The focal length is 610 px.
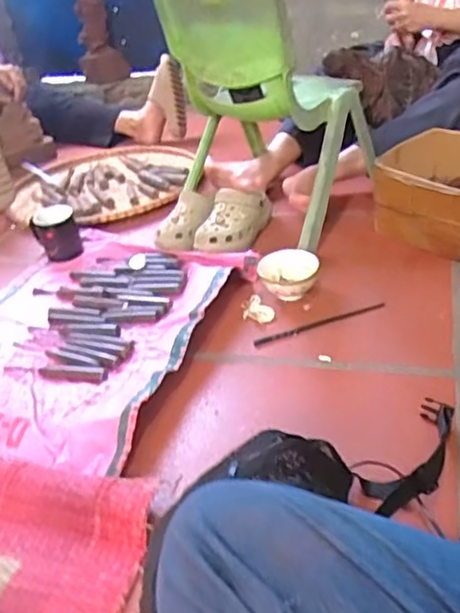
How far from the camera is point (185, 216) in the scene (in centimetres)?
124.9

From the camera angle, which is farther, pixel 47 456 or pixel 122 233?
pixel 122 233

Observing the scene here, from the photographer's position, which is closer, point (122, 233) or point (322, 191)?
point (322, 191)

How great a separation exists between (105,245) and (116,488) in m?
0.681

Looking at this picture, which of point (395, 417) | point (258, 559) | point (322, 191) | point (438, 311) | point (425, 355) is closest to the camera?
point (258, 559)

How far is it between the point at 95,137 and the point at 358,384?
4.613 feet

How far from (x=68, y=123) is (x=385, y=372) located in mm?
1452

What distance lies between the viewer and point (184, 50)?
1173 millimetres

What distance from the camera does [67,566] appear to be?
69.9 centimetres

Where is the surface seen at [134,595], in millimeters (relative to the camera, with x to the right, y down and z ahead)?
(-99, 300, 659)

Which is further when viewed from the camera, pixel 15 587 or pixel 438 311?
pixel 438 311

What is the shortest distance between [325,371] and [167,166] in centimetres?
92.9

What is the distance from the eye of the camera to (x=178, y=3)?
1.093 m

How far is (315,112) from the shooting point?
1.142 m

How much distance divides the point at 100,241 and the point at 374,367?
69.7 centimetres

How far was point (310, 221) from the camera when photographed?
1.180m

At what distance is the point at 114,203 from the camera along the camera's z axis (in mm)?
1528

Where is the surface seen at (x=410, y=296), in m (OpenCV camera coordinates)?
(0.307, -0.018, 1.024)

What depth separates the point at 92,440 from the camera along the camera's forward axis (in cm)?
82.4

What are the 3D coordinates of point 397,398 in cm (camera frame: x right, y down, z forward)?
(23.3, 12.8, 84.3)

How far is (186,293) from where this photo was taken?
43.88 inches

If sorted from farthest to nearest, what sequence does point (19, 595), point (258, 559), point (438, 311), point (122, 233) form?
1. point (122, 233)
2. point (438, 311)
3. point (19, 595)
4. point (258, 559)

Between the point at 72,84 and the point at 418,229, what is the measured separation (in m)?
1.741
